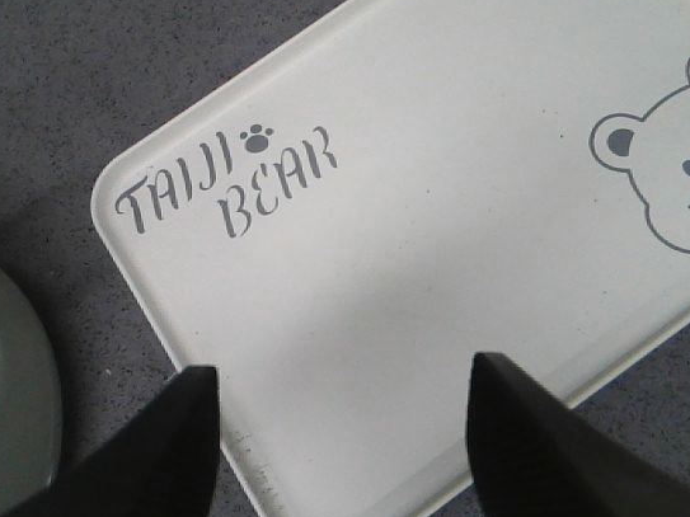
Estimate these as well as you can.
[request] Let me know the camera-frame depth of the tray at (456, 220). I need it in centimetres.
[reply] 34.9 cm.
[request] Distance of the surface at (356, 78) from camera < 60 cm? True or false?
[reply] True.
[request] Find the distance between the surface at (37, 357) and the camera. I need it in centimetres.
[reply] 32.4 cm.
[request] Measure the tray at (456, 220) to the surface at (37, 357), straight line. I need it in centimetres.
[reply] 23.2 cm.
